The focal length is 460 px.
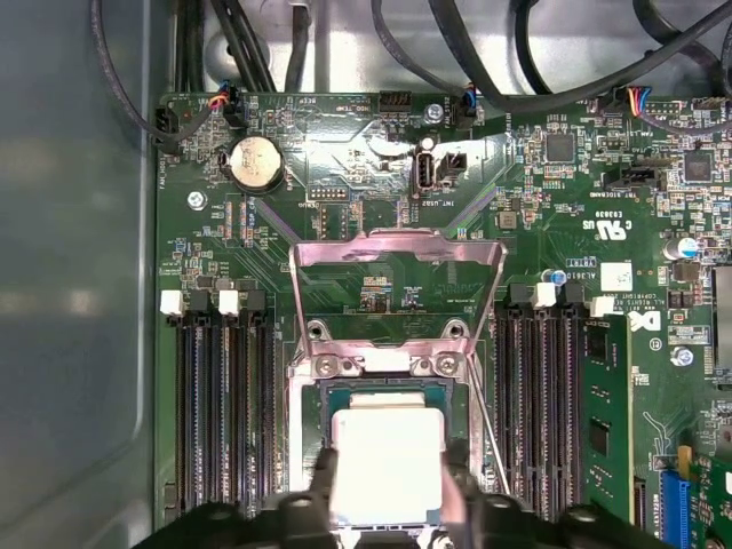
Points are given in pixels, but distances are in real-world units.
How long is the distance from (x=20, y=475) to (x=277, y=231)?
4.32 inches

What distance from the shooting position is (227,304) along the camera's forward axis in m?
0.16

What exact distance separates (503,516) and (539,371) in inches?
3.18

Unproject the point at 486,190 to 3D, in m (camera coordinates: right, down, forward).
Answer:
(0.050, -0.037, 0.184)

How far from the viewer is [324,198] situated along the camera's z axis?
0.596 ft

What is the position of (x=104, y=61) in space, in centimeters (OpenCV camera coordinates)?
(-8.1, -6.8, 13.9)

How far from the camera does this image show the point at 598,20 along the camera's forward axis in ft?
0.66

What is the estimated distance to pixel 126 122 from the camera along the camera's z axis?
16.0cm

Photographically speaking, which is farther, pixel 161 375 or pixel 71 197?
pixel 161 375

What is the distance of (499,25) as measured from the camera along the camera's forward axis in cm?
19.9

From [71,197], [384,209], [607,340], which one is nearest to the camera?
[71,197]

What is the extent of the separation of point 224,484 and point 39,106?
0.462 ft

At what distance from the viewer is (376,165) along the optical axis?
0.18 metres

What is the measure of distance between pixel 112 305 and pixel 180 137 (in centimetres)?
6.5

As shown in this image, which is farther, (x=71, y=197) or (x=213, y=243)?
(x=213, y=243)

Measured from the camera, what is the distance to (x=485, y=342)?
181 mm

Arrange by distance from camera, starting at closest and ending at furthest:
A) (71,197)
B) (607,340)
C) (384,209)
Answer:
(71,197), (607,340), (384,209)

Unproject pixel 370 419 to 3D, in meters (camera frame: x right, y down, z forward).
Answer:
(0.002, 0.052, 0.171)

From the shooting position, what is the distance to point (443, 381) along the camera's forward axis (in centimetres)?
17.6

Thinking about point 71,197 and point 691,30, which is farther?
point 691,30

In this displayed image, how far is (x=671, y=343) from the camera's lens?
0.604ft

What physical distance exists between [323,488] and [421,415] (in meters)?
0.06

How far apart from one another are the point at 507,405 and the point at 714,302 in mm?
97
